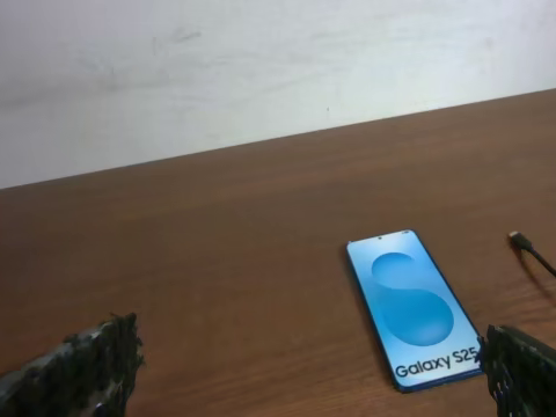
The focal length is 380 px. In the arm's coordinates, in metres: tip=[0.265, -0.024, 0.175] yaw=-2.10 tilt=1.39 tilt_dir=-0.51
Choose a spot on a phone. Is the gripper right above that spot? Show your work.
Phone: at (426, 331)
Where the gripper would land: below the image
Offset right in the image ≈ 0.066 m
Offset up in the image ≈ 0.125 m
Image right, in the arm's axes = (cos(yaw), sin(yaw)) = (cos(-2.10), sin(-2.10)) = (-0.505, -0.863)
Image up, in the arm's axes = (-sin(yaw), cos(yaw)) = (0.863, -0.505)
Move = offset right × image right + offset up × image up = 0.066 × (-0.505, -0.863) + 0.125 × (0.863, -0.505) = (0.075, -0.120) m
Goal = tip + move = (0.265, -0.024) + (0.075, -0.120) = (0.340, -0.144) m
Length of the move = √(0.075² + (-0.120)²) = 0.142 m
Lined up (within 0.02 m)? 0.142 ≥ 0.02, so no
